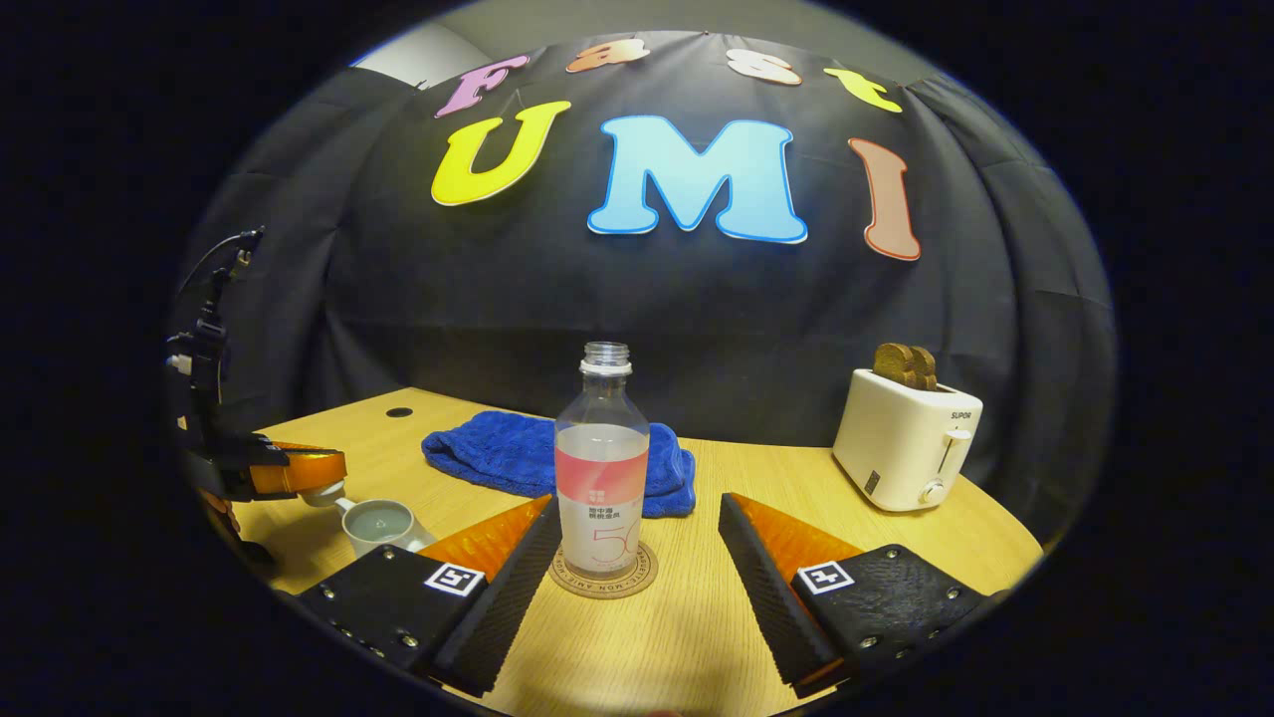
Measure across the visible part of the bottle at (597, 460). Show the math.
Actual span ≈ 5.2 cm
Opposite edges: (555, 460), (647, 460)
Span in pixels = 647 − 555 = 92 px
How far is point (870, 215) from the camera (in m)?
0.382
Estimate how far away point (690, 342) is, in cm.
47.9
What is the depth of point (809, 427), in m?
0.464
